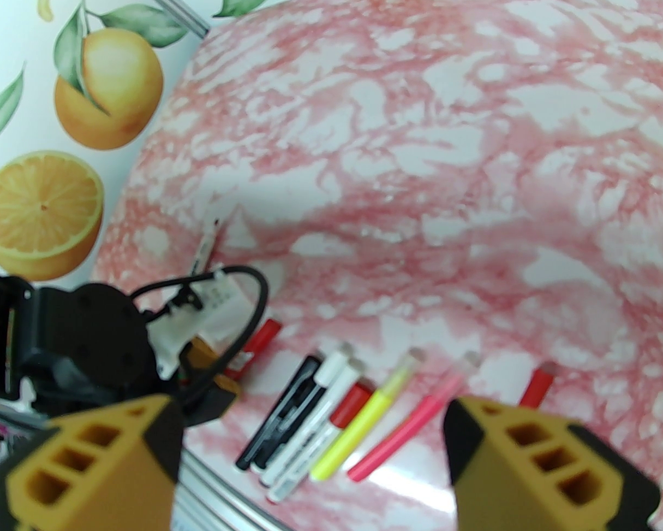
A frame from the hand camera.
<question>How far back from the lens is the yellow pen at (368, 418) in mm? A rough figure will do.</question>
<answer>256</answer>
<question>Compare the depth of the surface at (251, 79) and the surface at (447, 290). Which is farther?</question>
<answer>surface at (251, 79)</answer>
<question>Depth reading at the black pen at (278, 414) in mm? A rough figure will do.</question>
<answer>294</answer>
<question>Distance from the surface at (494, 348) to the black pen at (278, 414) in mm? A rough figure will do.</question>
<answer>185</answer>
